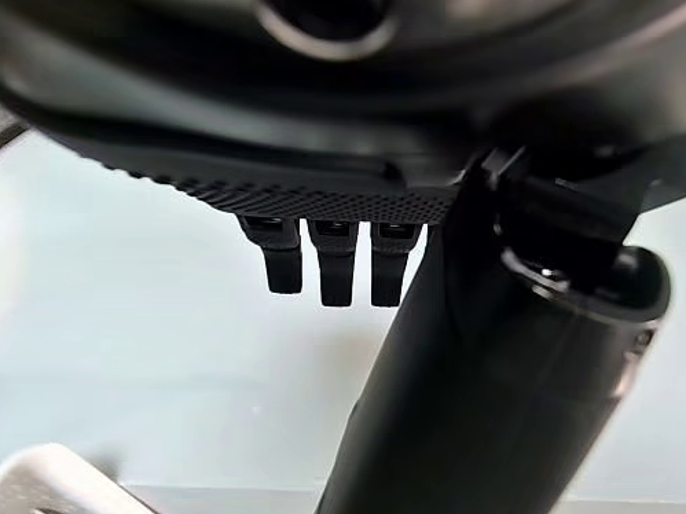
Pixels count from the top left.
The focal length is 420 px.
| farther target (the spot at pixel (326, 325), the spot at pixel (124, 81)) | the spot at pixel (326, 325) |
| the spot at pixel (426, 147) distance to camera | 5.7 centimeters |
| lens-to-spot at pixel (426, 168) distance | 6.1 centimeters |
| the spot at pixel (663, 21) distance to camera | 4.6 centimeters |
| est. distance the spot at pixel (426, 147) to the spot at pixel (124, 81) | 3.9 centimeters |
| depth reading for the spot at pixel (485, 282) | 5.9 centimeters |
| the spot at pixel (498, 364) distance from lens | 5.8 centimeters |
